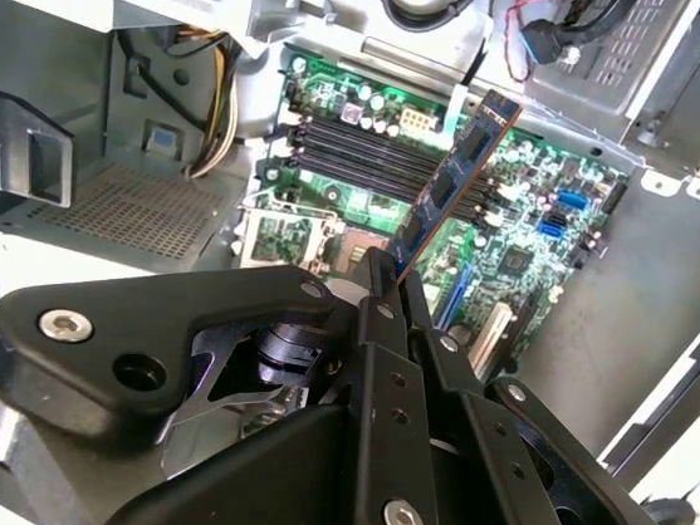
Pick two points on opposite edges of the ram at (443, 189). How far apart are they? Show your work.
True span ~ 5.5 cm
Edge pixels: (396, 260), (506, 97)
Span in pixels = sqrt((506 - 396)**2 + (260 - 97)**2) = 197 px
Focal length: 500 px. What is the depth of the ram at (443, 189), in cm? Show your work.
Depth = focal length * true span / span in pixels = 500 * 5.5 / 197 = 14.0 cm
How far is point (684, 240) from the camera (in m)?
0.288
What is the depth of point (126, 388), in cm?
6.5
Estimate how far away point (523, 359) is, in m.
0.425
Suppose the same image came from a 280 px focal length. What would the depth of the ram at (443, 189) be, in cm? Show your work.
Depth = focal length * true span / span in pixels = 280 * 5.5 / 197 = 7.8 cm
